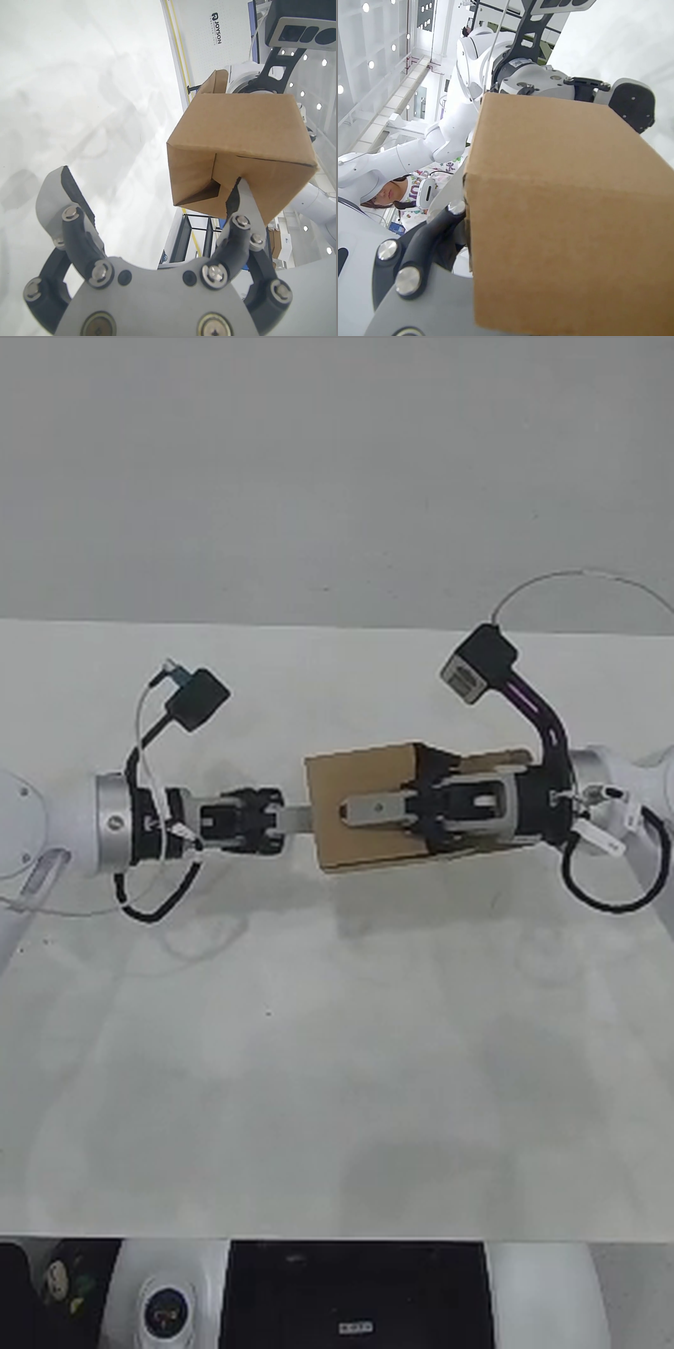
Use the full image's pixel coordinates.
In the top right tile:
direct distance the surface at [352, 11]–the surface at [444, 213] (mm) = 6143
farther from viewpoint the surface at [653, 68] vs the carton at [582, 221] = surface at [653, 68]
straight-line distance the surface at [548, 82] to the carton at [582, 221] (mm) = 166
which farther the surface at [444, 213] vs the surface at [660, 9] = surface at [660, 9]
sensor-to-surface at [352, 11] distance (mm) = 3392
